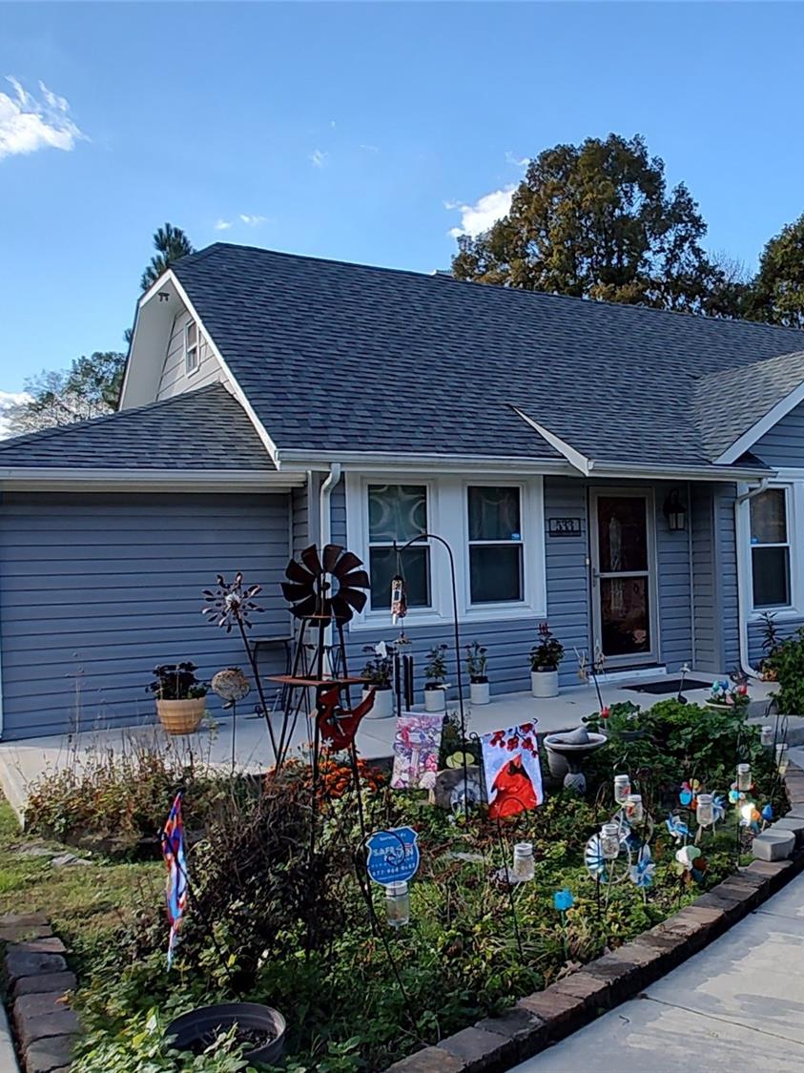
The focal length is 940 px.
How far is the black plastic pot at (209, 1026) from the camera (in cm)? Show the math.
Edges: (171, 1021), (286, 1041)
True span: about 36.2 cm
Span in the image = sqrt((286 - 171)^2 + (1041 - 1021)^2) = 117 px
Distance = focal length * true span / span in the image = 940 * 36.2 / 117 = 290.8 cm
